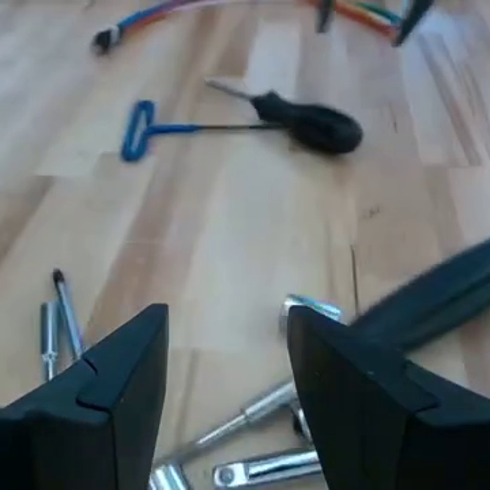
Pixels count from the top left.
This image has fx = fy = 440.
Prompt: A bar sliding in from the right side of the image would reach which one last, the blue loop handle at pixel column 134, row 149 or the black-handled screwdriver at pixel column 317, row 124?
Response: the blue loop handle

Prompt: In an unmirrored copy of the camera image, which side of the black-handled screwdriver at pixel column 317, row 124 would the blue loop handle at pixel column 134, row 149 appear on: right or left?
Response: left

